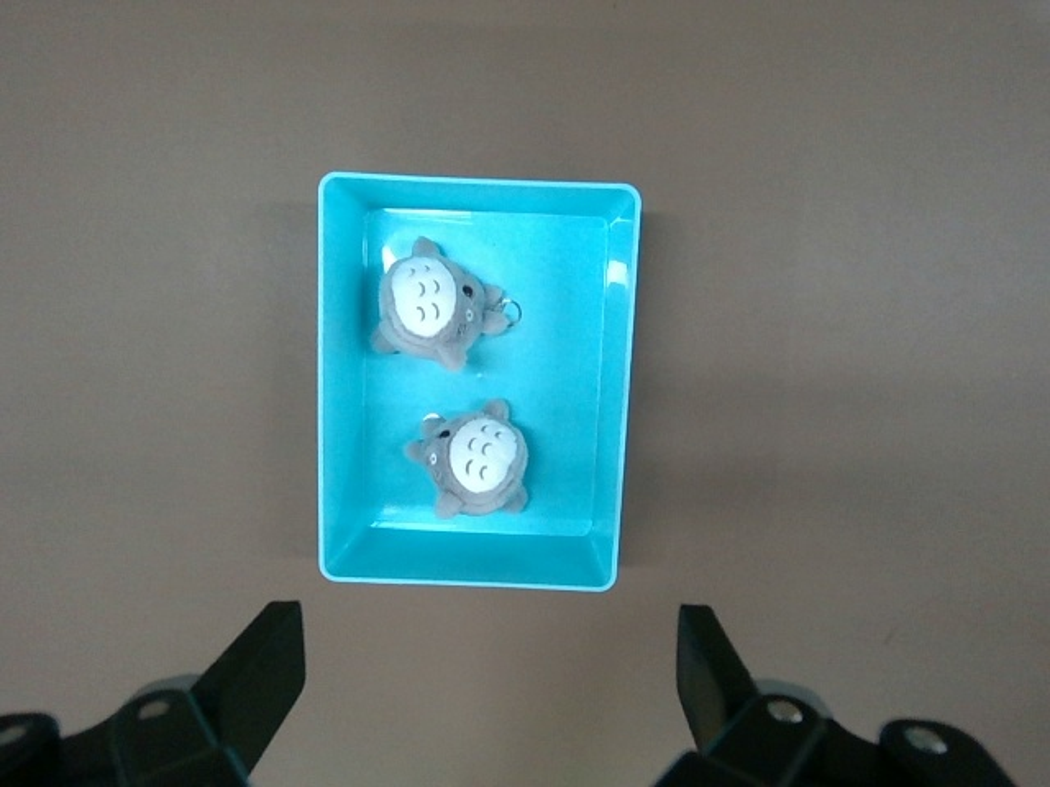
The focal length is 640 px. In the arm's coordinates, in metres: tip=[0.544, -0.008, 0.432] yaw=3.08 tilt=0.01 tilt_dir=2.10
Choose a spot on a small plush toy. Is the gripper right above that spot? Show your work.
Small plush toy: pixel (476, 454)
Going straight down, the gripper lands at: (516, 420)
Offset right in the picture ≈ -0.033 m
Offset up in the picture ≈ -0.021 m
Picture right, in the arm's axes = (cos(yaw), sin(yaw)) = (cos(3.08), sin(3.08)) = (-0.998, 0.062)
Picture up, in the arm's axes = (-sin(yaw), cos(yaw)) = (-0.062, -0.998)
Move = offset right × picture right + offset up × picture up = -0.033 × (-0.998, 0.062) + (-0.021) × (-0.062, -0.998) = (0.034, 0.019) m
New position = tip + move = (0.544, -0.008) + (0.034, 0.019) = (0.578, 0.011) m
Distance to move = √(0.034² + 0.019²) = 0.039 m
Lined up (within 0.02 m)? 0.039 ≥ 0.02, so no
